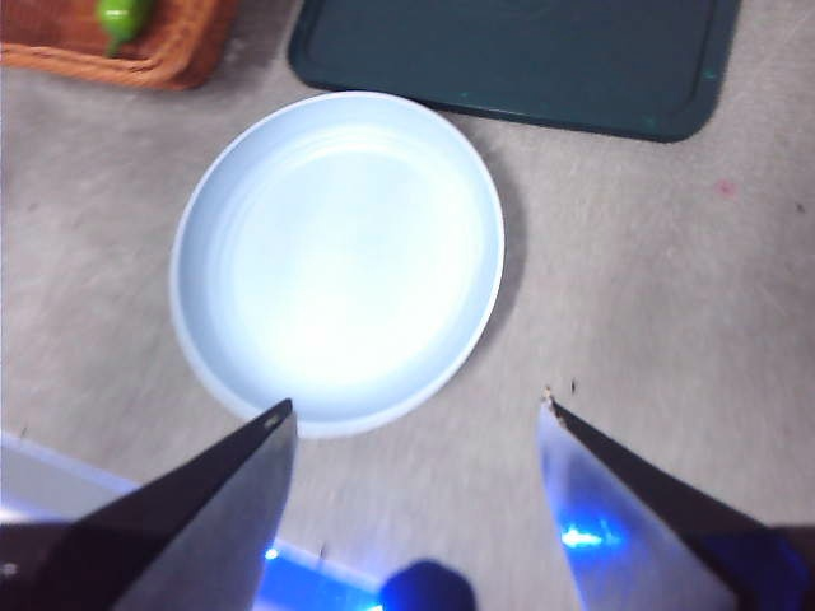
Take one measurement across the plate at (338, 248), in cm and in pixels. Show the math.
Physical size ~ 19.6 cm
Edge pixels: (183, 215), (490, 309)
Size in the image = sqrt((490 - 183)**2 + (309 - 215)**2) = 321 px
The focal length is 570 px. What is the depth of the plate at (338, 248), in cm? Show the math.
Distance = focal length * physical size / size in the image = 570 * 19.6 / 321 = 34.8 cm
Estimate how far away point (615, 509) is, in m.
0.09
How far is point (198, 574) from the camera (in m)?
0.08
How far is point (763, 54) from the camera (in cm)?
32.1
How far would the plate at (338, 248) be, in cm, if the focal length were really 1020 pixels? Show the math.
Distance = focal length * physical size / size in the image = 1020 * 19.6 / 321 = 62.3 cm
